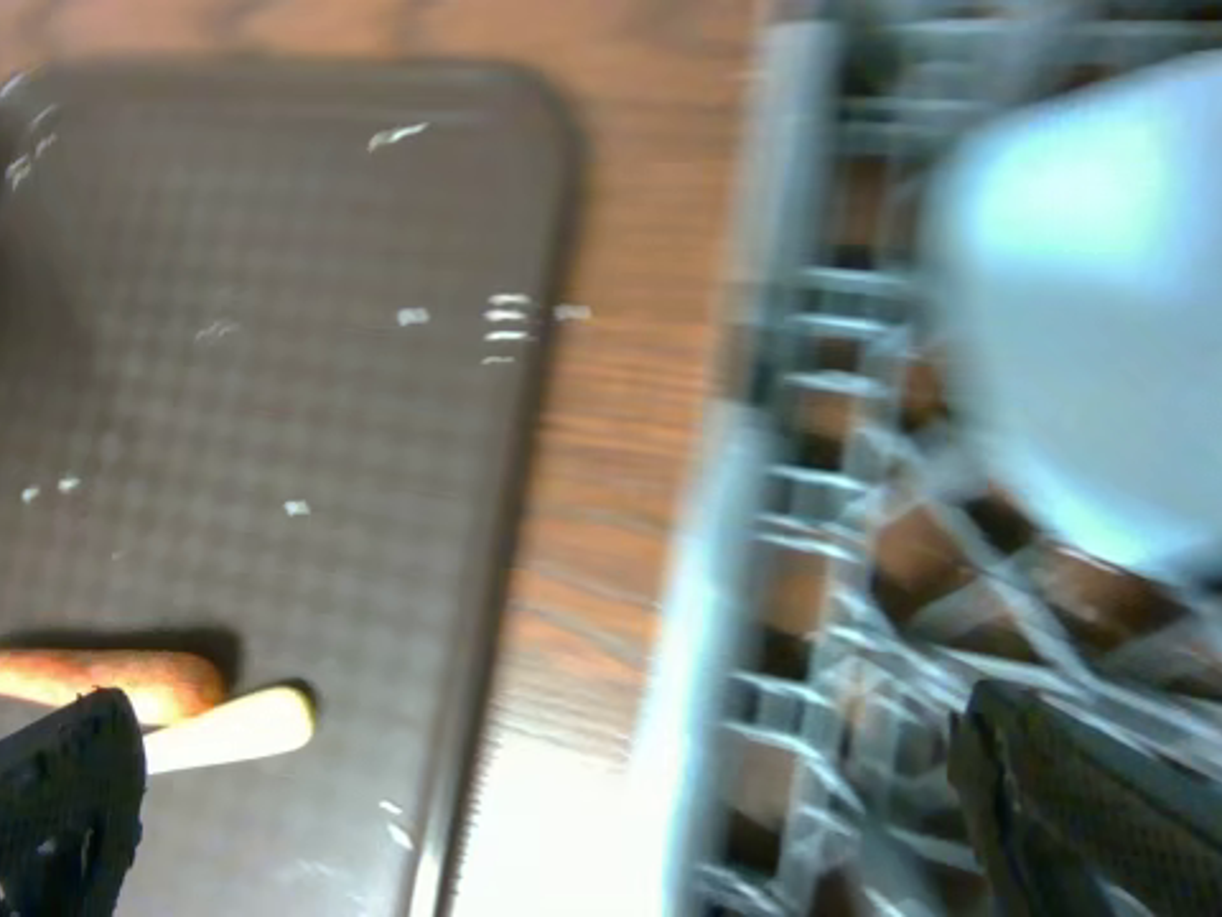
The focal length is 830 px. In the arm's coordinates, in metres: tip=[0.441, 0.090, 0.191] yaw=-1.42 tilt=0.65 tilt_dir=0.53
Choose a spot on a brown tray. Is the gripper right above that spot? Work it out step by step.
Brown tray: at (220, 396)
Going straight down, the gripper lands at: (648, 679)
Gap right in the image ≈ -0.192 m
Gap up in the image ≈ 0.100 m
Image right, in the arm's axes = (cos(yaw), sin(yaw)) = (cos(-1.42), sin(-1.42)) = (0.150, -0.989)
Image up, in the arm's axes = (-sin(yaw), cos(yaw)) = (0.989, 0.150)
Move = gap right × image right + gap up × image up = -0.192 × (0.150, -0.989) + 0.100 × (0.989, 0.150) = (0.070, 0.205) m
New position = tip + move = (0.441, 0.090) + (0.070, 0.205) = (0.511, 0.295) m
Distance to move = √(0.070² + 0.205²) = 0.217 m
Lined up (within 0.02 m)? 0.217 ≥ 0.02, so no
